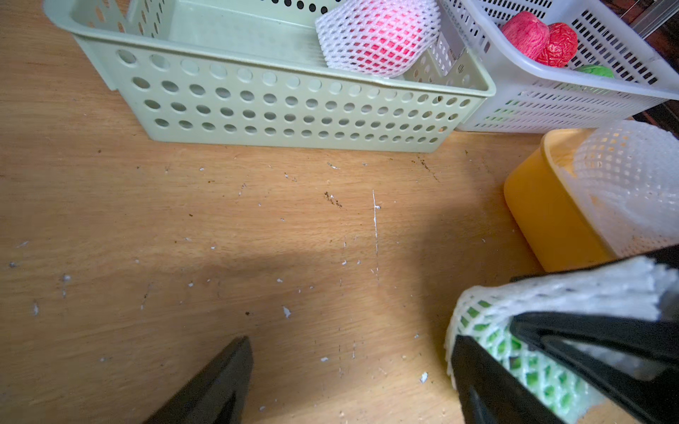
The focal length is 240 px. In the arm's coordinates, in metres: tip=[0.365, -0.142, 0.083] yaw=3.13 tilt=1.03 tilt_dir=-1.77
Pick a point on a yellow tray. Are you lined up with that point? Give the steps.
Yellow tray: at (544, 220)
Going straight down, the gripper lands at: (314, 354)
Gap right in the image ≈ 0.206 m
Gap up in the image ≈ 0.105 m
Image right, in the arm's axes = (cos(yaw), sin(yaw)) = (cos(3.13), sin(3.13)) = (-1.000, 0.012)
Image up, in the arm's axes = (-sin(yaw), cos(yaw)) = (-0.012, -1.000)
Move = gap right × image right + gap up × image up = 0.206 × (-1.000, 0.012) + 0.105 × (-0.012, -1.000) = (-0.207, -0.103) m
New position = tip + move = (0.365, -0.142) + (-0.207, -0.103) = (0.158, -0.245) m
Length of the move = √((-0.207)² + (-0.103)²) = 0.231 m
Lined up (within 0.02 m)? 0.231 ≥ 0.02, so no
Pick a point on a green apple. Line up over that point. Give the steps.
Green apple: at (510, 352)
Going straight down, the gripper lands at: (314, 354)
Gap right in the image ≈ 0.107 m
Gap up in the image ≈ 0.001 m
Image right, in the arm's axes = (cos(yaw), sin(yaw)) = (cos(3.13), sin(3.13)) = (-1.000, 0.012)
Image up, in the arm's axes = (-sin(yaw), cos(yaw)) = (-0.012, -1.000)
Move = gap right × image right + gap up × image up = 0.107 × (-1.000, 0.012) + 0.001 × (-0.012, -1.000) = (-0.107, 0.000) m
New position = tip + move = (0.365, -0.142) + (-0.107, 0.000) = (0.258, -0.142) m
Length of the move = √((-0.107)² + 0.000²) = 0.107 m
Already lined up (within 0.02 m)? 0.107 ≥ 0.02, so no
